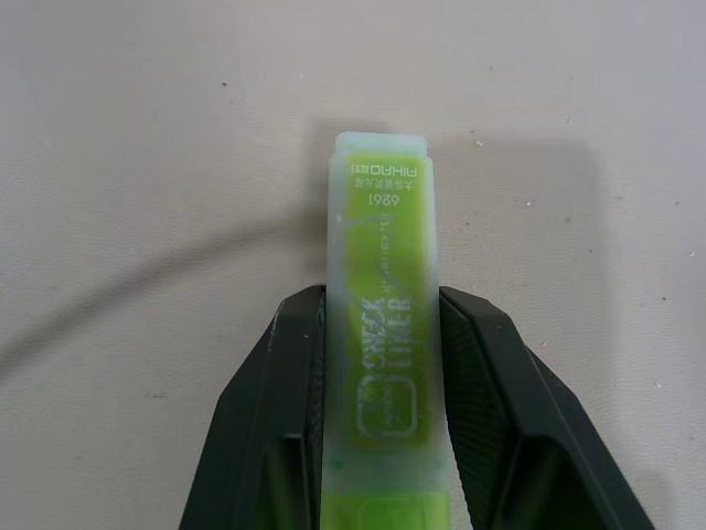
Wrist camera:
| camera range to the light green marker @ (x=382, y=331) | 88 mm |
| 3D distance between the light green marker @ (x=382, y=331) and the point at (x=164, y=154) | 74 mm |
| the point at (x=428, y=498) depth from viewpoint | 81 mm |
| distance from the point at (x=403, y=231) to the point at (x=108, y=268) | 71 mm |
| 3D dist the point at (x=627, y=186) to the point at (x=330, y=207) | 87 mm |
